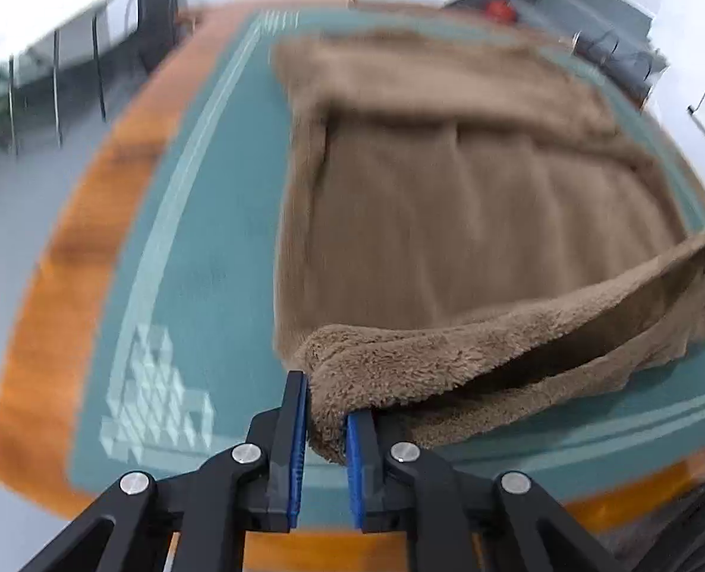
Operator: Has pixel (204, 441) got more than 0.4 meters of space between it and the camera? Write 1 for yes and 0 for no.
Robot: 0
Operator: hey which is further back, the green mat at (205, 265) or pixel (476, 569)
Robot: The green mat at (205, 265)
Operator: Find the distance between the brown fleece garment at (460, 217) and the camera.
Robot: Roughly 0.277 meters
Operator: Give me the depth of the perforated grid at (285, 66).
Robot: No perforated grid in this image
